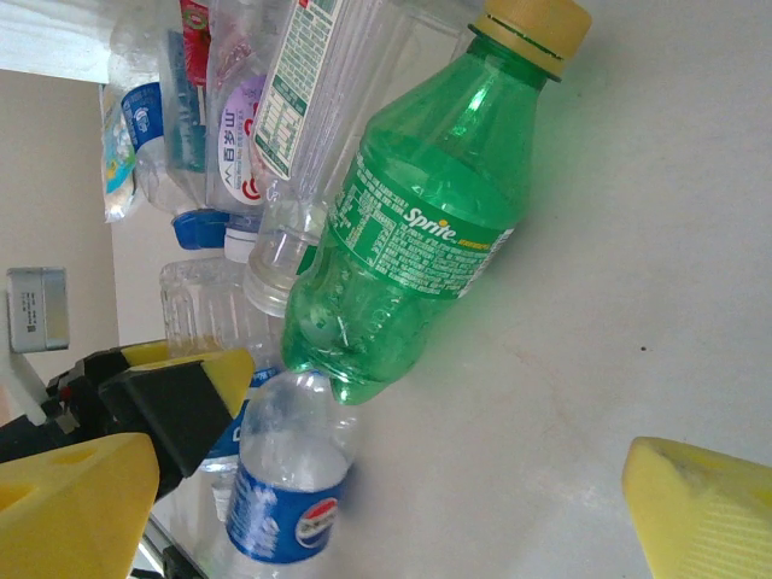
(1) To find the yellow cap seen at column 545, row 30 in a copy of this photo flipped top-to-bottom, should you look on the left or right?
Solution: right
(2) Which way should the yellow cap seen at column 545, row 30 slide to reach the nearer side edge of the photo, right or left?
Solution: right
